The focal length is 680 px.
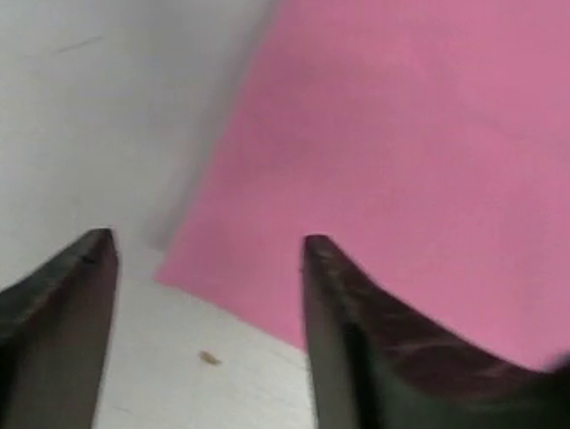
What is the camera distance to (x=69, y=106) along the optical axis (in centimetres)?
20.4

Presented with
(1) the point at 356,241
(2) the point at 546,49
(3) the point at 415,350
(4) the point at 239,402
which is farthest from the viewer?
(4) the point at 239,402

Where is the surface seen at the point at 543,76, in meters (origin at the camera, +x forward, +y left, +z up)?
(0.191, -0.071, 0.038)

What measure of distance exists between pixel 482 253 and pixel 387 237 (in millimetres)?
28

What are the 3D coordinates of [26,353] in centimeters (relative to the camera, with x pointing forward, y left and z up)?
(8.6, 3.3, -1.8)

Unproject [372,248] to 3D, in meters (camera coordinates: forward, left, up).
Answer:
(0.210, -0.026, -0.010)

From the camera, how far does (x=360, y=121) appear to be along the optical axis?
0.651 ft

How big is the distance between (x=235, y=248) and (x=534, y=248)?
89 mm

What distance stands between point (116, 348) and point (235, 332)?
1.63 inches

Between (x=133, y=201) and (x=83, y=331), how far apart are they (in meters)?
0.097

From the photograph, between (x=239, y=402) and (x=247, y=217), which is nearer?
(x=247, y=217)

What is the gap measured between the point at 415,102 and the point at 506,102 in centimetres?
2.5

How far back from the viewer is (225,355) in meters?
0.225

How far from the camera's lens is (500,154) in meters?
0.199

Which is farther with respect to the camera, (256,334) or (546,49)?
(256,334)

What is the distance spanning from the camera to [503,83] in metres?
0.193

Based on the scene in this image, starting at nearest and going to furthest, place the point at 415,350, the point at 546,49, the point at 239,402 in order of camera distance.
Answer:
the point at 415,350 < the point at 546,49 < the point at 239,402

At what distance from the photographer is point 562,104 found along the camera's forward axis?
19.3cm

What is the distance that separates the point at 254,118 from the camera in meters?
0.201

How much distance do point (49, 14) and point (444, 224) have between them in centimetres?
13.4

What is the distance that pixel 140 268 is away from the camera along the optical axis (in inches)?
8.58

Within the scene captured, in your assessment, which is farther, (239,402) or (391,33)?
(239,402)

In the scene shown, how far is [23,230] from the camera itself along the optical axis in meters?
0.217
